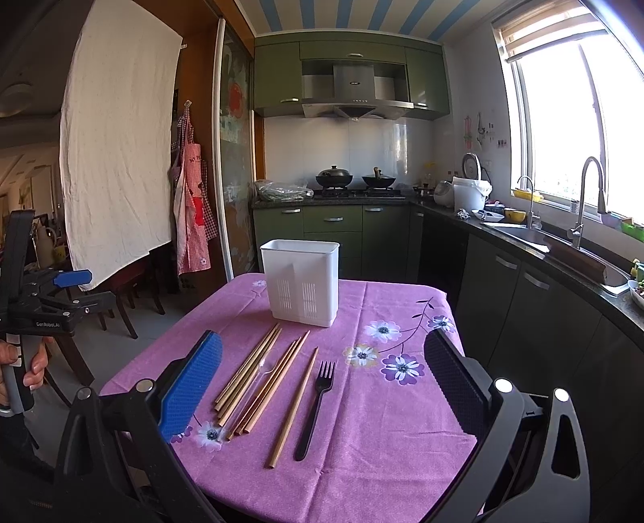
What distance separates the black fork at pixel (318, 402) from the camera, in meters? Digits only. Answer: 0.306
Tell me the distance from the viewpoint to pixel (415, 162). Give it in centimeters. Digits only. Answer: 226.1
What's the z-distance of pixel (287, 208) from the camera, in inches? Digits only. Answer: 75.4
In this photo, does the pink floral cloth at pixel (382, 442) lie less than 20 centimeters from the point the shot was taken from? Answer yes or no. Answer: No.
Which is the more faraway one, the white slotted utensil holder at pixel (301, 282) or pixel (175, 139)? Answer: pixel (175, 139)
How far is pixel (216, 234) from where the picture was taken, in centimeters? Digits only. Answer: 139.0
